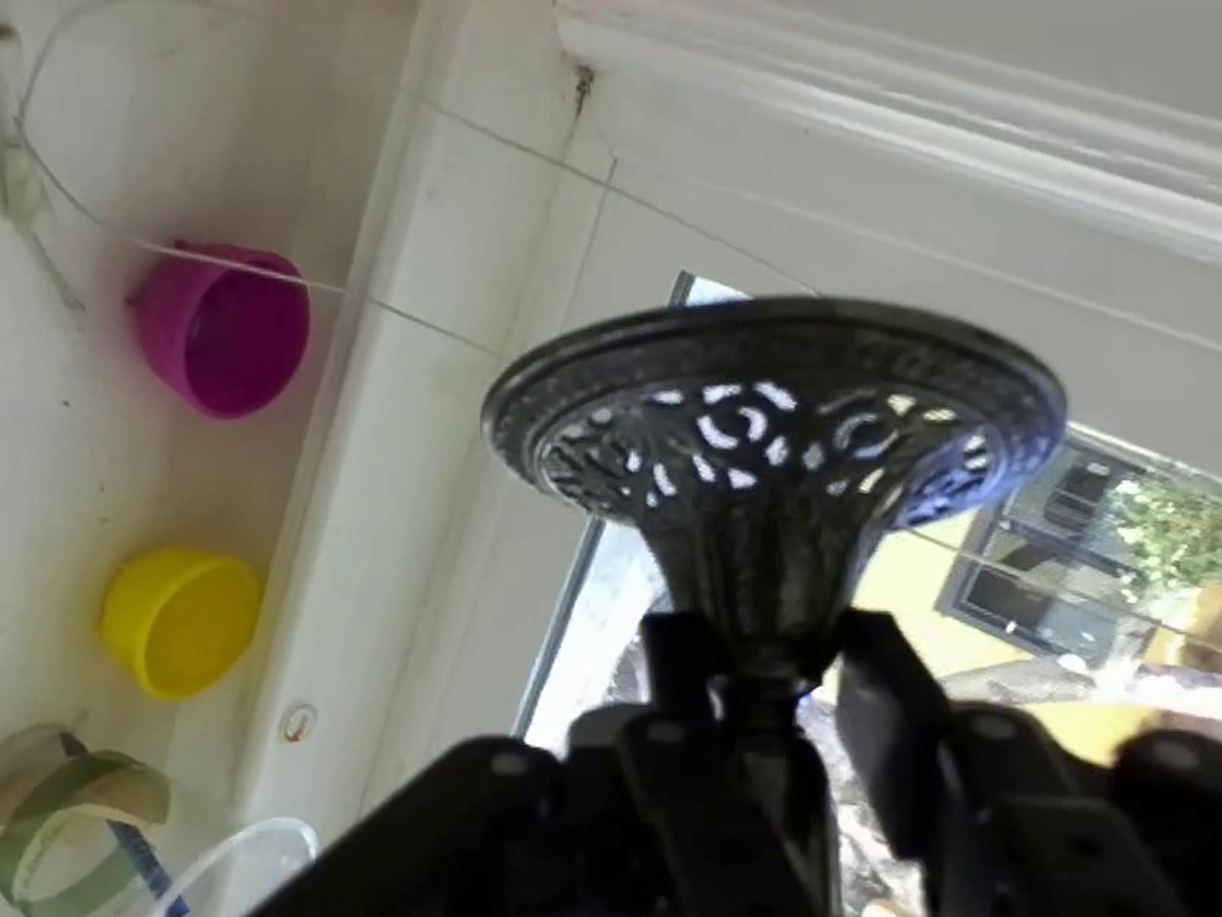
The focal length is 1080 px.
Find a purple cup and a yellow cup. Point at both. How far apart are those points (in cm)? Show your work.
Purple cup: pixel (221, 328), depth ≈ 39.1 cm
Yellow cup: pixel (181, 623), depth ≈ 42.5 cm
Difference across the image ≈ 11.3 cm
Depth difference = 42.5 − 39.1 = 3.4 cm
Straight-line distance = √(difference across the image² + depth difference²) = √(11.3² + 3.4²) = 11.8 cm
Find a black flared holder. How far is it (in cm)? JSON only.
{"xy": [787, 426], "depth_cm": 14.9}
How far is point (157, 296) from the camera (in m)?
0.37
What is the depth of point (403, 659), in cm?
51.1
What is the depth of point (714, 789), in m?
0.11
